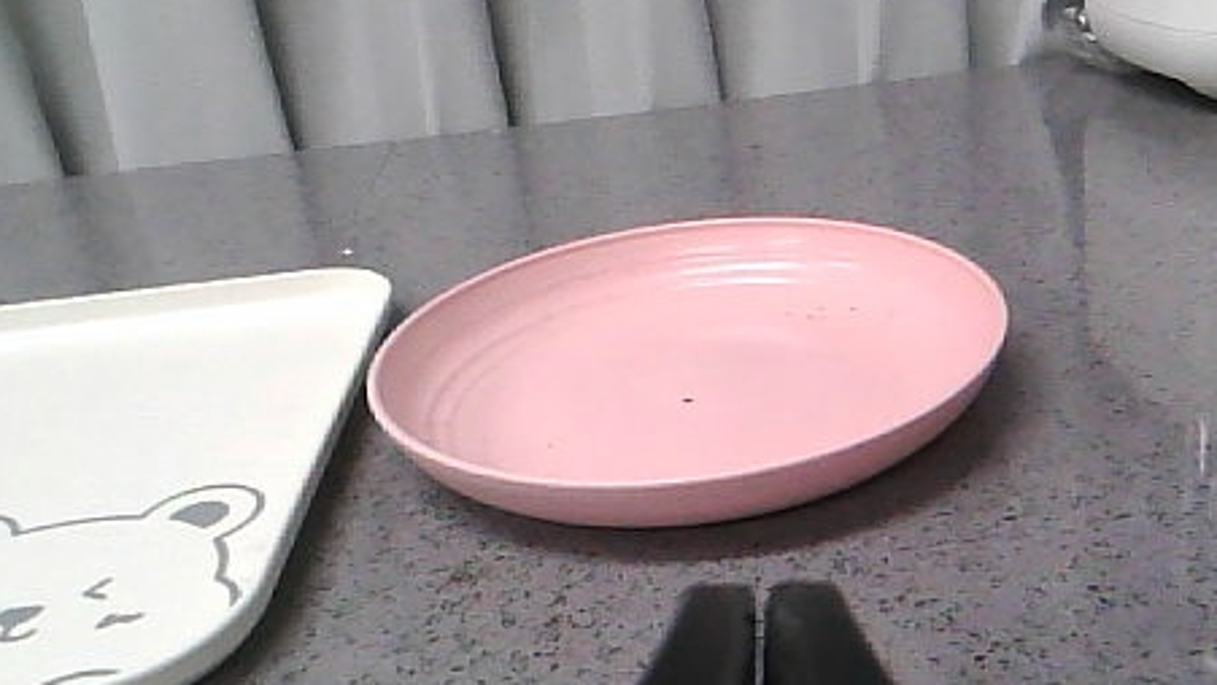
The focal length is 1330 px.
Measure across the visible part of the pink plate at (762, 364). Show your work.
Actual size ≈ 18.6 cm
Edge pixels: (372, 404), (1003, 341)
Size in the image = √((1003 − 372)² + (404 − 341)²) = 634 px
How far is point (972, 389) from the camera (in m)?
0.374
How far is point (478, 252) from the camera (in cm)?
59.7
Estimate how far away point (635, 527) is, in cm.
35.0
